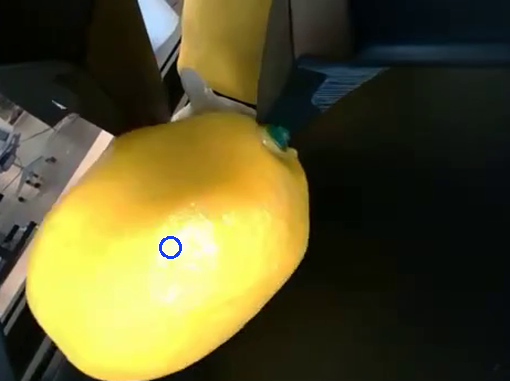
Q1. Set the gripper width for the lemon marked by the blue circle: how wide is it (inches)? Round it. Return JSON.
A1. {"estimate_in": 2}

